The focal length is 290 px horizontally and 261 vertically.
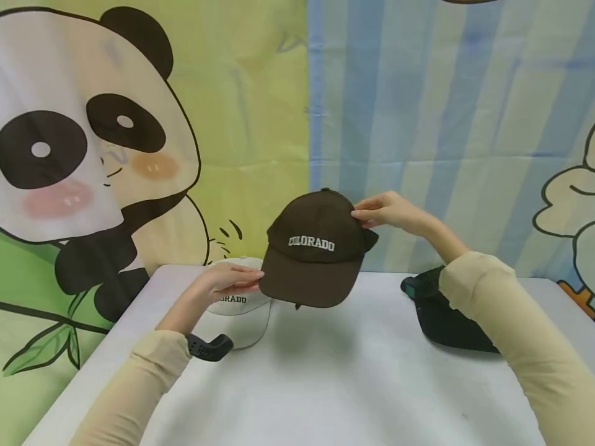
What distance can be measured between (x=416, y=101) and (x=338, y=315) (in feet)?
1.576

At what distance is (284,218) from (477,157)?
1.344 ft

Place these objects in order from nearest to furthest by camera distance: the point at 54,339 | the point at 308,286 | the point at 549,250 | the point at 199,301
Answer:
the point at 199,301, the point at 308,286, the point at 54,339, the point at 549,250

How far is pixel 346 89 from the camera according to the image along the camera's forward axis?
504mm

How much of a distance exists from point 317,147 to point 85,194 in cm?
45.1

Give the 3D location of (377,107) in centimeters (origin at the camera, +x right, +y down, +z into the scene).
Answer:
(14.1, -22.6, 51.3)

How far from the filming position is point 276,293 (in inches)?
17.14

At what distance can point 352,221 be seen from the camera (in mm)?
461

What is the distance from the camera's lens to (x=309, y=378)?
1.637 feet

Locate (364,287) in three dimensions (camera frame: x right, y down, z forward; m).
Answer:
(0.155, 0.165, 0.674)

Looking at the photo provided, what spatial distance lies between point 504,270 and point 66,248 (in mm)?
701

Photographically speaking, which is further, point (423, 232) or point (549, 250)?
point (549, 250)

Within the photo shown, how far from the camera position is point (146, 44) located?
48.7 centimetres

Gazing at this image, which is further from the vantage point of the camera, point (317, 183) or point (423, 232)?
point (317, 183)

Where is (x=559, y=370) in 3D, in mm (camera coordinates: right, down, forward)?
(224, 140, 249)

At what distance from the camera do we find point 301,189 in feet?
2.044

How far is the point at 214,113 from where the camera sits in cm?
54.6

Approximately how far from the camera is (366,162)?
57.2 centimetres

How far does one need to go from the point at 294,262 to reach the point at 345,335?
9.22 inches

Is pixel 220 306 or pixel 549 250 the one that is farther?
pixel 549 250

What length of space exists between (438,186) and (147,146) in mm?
611

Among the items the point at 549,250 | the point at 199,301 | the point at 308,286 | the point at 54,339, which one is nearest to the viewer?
the point at 199,301

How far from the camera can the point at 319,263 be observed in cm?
43.8
